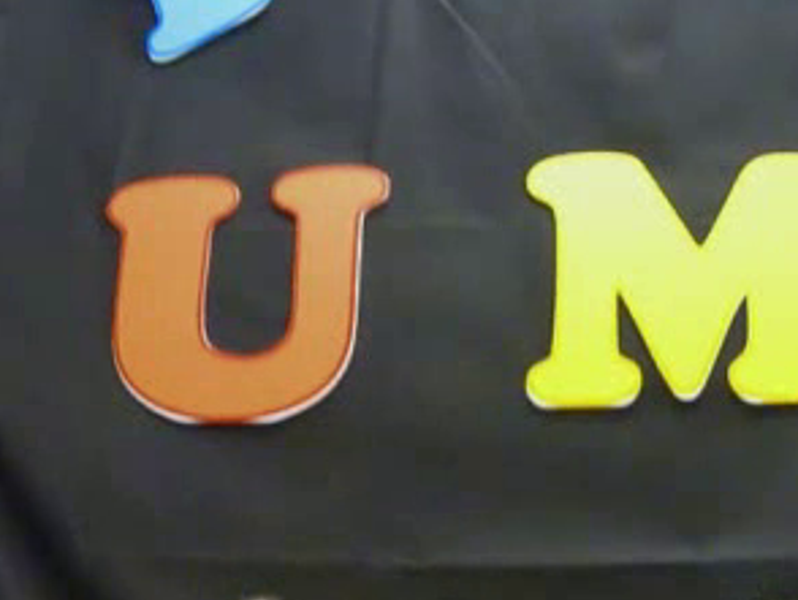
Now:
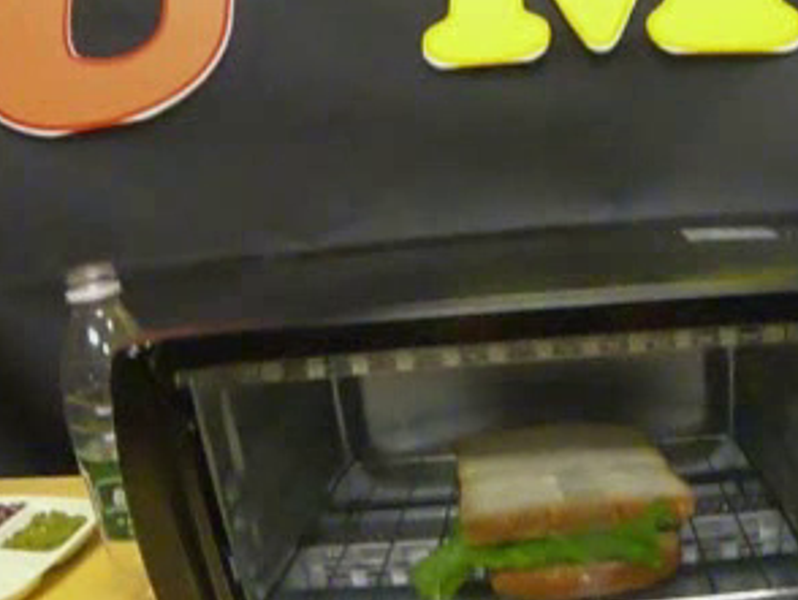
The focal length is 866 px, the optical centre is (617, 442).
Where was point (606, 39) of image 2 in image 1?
[691, 387]
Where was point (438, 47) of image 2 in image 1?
[540, 386]
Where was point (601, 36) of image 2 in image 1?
[686, 384]
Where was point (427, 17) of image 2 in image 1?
[532, 354]
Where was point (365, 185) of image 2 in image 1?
[474, 504]
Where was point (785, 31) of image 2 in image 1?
out of view
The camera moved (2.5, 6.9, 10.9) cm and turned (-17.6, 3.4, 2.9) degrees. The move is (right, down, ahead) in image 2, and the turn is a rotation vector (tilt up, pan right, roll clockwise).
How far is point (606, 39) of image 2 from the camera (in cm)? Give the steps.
In image 1: (691, 387)
Lens distortion: too large to triangulate
Depth: about 64.4 cm
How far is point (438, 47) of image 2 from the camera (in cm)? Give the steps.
In image 1: (540, 386)
Lens distortion: too large to triangulate
Depth: about 63.2 cm
